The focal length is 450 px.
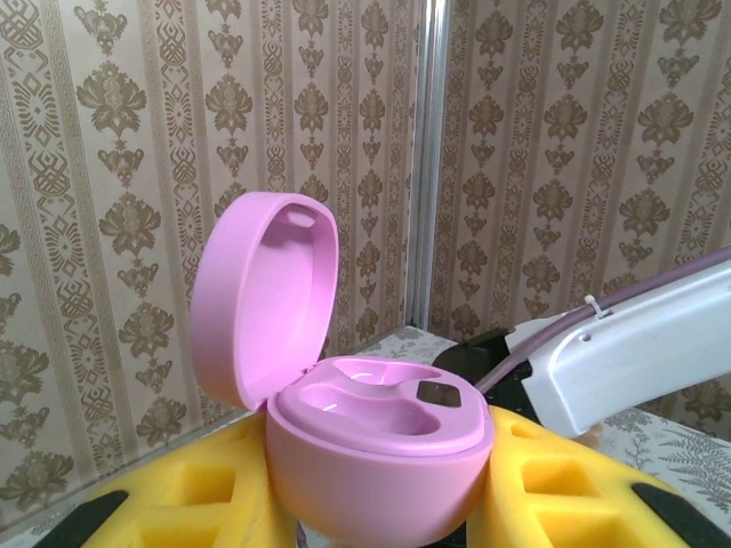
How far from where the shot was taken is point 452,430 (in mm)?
68

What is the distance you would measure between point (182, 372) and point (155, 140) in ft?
1.000

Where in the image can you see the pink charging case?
(377, 440)

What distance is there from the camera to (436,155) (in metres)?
0.883

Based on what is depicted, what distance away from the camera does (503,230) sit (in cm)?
83.5

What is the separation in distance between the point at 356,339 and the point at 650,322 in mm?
685

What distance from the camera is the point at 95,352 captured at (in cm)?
51.5

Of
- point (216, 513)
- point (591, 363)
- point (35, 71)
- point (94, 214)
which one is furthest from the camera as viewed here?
point (94, 214)

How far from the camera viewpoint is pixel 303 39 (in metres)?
0.634

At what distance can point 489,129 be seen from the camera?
0.808 meters

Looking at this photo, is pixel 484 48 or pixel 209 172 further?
pixel 484 48

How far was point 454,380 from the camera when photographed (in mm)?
95

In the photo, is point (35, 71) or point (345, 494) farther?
point (35, 71)

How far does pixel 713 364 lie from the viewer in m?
0.237

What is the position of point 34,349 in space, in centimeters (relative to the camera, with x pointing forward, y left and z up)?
(46.9, 35.6, -8.0)

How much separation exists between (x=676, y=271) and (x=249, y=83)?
535 millimetres

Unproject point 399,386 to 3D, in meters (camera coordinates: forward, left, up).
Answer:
(0.088, -0.006, -0.022)

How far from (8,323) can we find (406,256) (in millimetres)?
682
